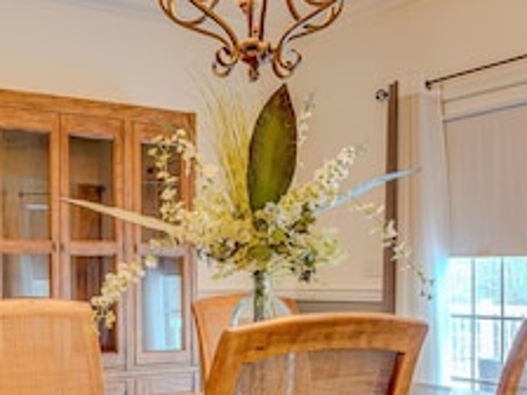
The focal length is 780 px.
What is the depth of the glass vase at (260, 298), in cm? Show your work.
Edges: (231, 313), (291, 313)
Real size ~ 15.1 cm
Size in the image = 291 - 231 = 60 px
Distance = focal length * real size / size in the image = 780 * 15.1 / 60 = 196.3 cm
